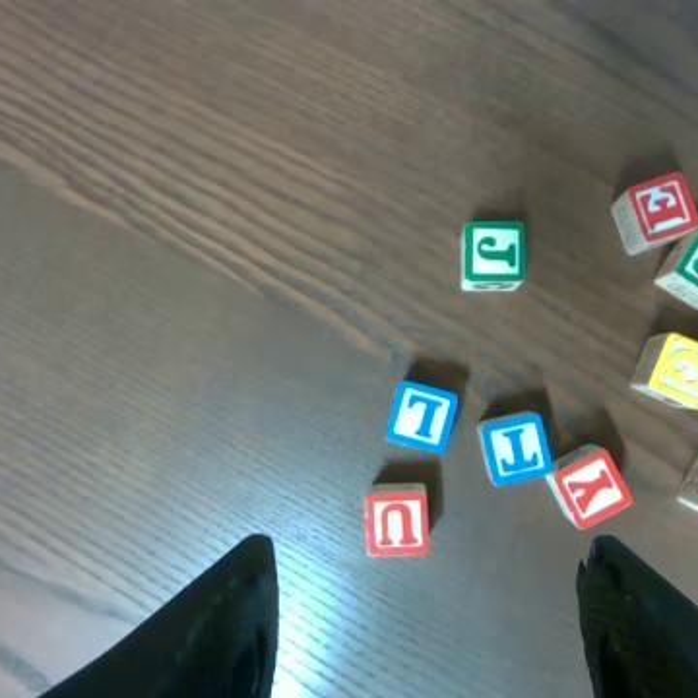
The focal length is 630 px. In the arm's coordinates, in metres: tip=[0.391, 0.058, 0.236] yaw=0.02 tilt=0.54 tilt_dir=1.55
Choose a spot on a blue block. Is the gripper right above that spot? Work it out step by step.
Blue block: at (425, 406)
Going straight down, the gripper lands at: (410, 450)
Error right in the image ≈ 0.007 m
Error up in the image ≈ 0.024 m
Image right, in the arm's axes = (cos(yaw), sin(yaw)) = (cos(0.02), sin(0.02)) = (1.000, 0.020)
Image up, in the arm's axes = (-sin(yaw), cos(yaw)) = (-0.020, 1.000)
Move = error right × image right + error up × image up = 0.007 × (1.000, 0.020) + 0.024 × (-0.020, 1.000) = (0.007, 0.024) m
Target = tip + move = (0.391, 0.058) + (0.007, 0.024) = (0.398, 0.082) m
Distance to move = √(0.007² + 0.024²) = 0.025 m
Lined up (within 0.02 m)? 0.025 ≥ 0.02, so no
